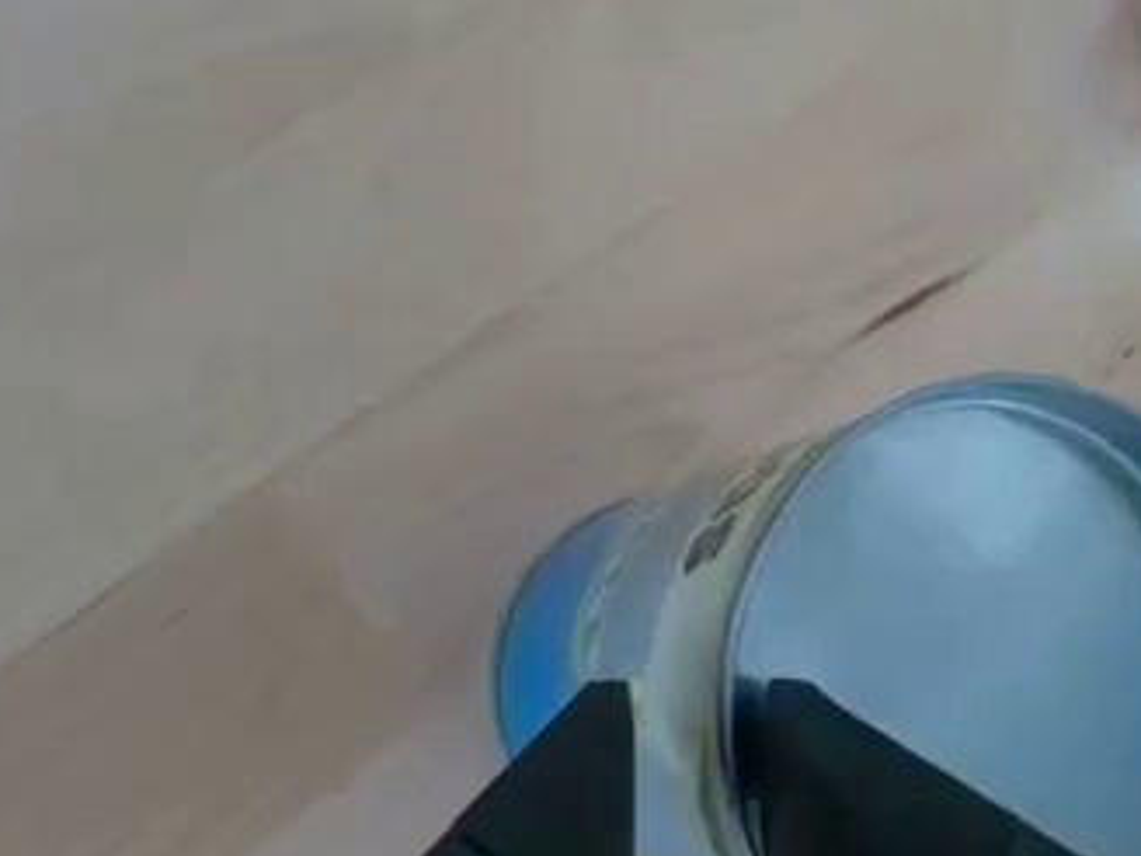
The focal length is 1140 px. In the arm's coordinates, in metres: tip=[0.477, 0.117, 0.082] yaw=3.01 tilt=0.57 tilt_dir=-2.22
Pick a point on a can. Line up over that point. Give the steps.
Can: at (975, 561)
Where the gripper would land: (685, 757)
Error right in the picture ≈ 0.037 m
Error up in the picture ≈ 0.021 m
Picture right, in the arm's axes = (cos(yaw), sin(yaw)) = (cos(3.01), sin(3.01)) = (-0.991, 0.131)
Picture up, in the arm's axes = (-sin(yaw), cos(yaw)) = (-0.131, -0.991)
Move = error right × picture right + error up × picture up = 0.037 × (-0.991, 0.131) + 0.021 × (-0.131, -0.991) = (-0.039, -0.016) m
Target = tip + move = (0.477, 0.117) + (-0.039, -0.016) = (0.438, 0.101) m
Length of the move = √((-0.039)² + (-0.016)²) = 0.042 m
Lined up before moving (within 0.02 m)? 0.042 ≥ 0.02, so no
